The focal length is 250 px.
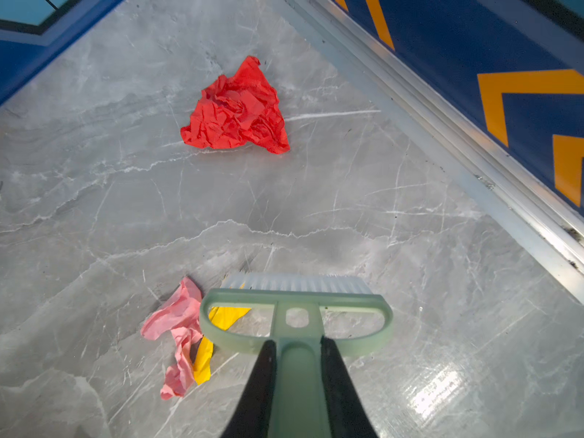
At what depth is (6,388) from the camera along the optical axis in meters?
0.252

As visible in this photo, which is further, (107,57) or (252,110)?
(107,57)

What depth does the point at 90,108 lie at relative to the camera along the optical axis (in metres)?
0.295

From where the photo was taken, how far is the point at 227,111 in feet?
0.784

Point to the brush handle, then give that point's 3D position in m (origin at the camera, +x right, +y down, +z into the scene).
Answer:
(298, 394), at (0.002, 0.045, 0.069)

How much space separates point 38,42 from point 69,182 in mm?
201

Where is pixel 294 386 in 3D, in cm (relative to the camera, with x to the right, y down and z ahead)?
(0.1, 4.5, 7.2)

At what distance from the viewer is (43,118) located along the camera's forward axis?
0.303 metres

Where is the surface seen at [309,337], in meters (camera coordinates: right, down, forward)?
(0.007, 0.041, 0.094)

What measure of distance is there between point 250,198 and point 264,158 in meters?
0.041

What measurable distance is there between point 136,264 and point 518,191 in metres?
0.373

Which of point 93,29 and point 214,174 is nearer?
point 214,174

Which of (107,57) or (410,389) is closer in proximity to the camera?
(410,389)

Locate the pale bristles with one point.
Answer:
[298,284]

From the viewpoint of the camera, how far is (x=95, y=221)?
0.268 m

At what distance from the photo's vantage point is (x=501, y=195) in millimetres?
228

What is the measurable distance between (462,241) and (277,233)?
0.528 ft

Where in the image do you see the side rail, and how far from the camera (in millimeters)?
[449,159], 225 millimeters

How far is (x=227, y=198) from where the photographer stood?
0.814ft

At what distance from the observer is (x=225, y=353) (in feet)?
0.734
